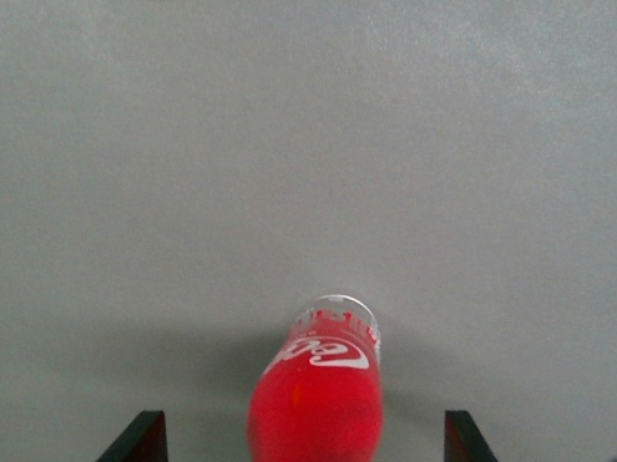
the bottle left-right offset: 0.5 cm to the right
